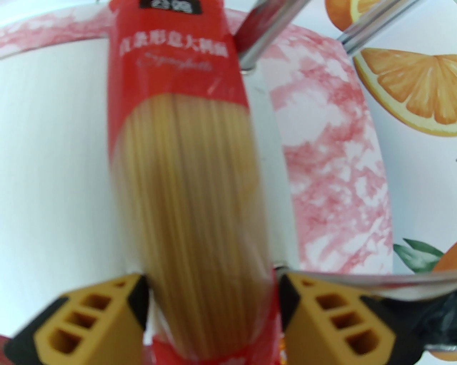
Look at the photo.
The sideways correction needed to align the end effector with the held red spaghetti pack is 1.4 centimeters left.
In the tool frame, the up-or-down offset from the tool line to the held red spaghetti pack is 3.9 centimeters up.
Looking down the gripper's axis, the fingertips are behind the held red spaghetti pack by 2.7 centimeters.
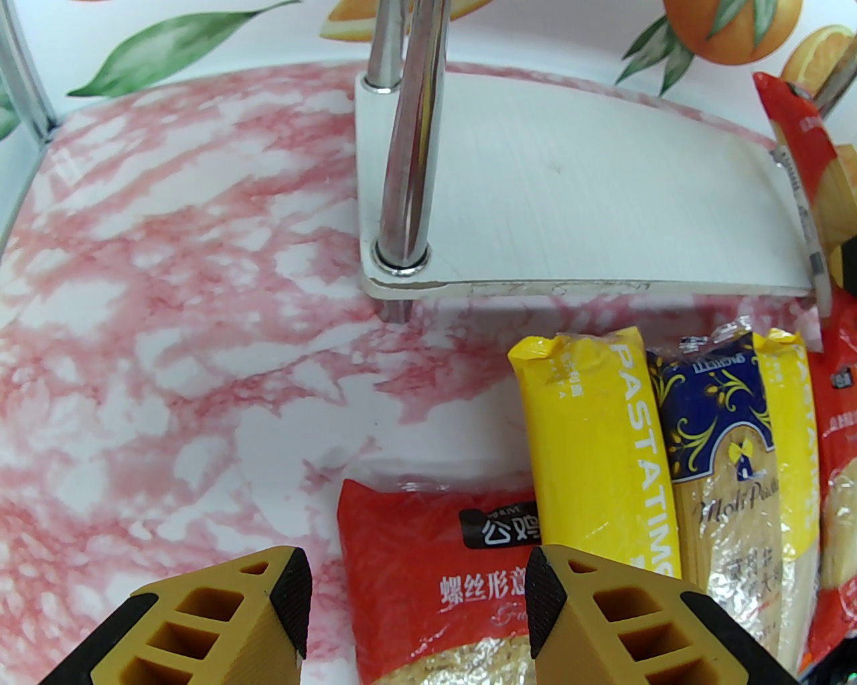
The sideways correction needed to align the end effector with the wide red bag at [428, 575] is 1.3 centimeters right.
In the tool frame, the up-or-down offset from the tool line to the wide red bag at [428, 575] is 9.6 centimeters down.
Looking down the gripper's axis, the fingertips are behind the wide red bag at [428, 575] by 5.7 centimeters.
